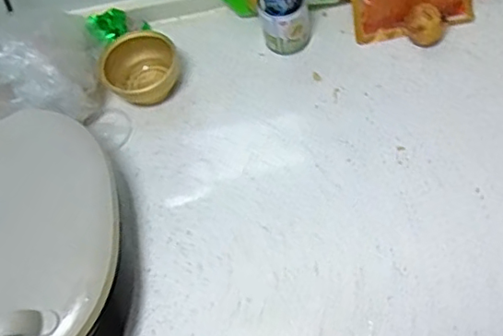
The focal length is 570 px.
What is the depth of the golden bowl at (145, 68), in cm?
77.9
